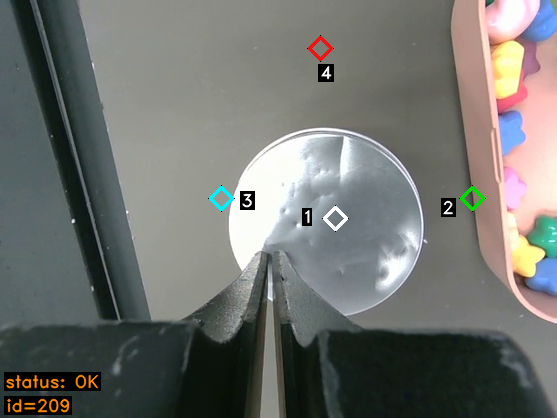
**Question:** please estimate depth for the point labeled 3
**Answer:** 8.6 in

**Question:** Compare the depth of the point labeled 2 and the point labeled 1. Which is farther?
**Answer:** the point labeled 2

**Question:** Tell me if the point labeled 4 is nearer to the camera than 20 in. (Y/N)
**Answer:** Y

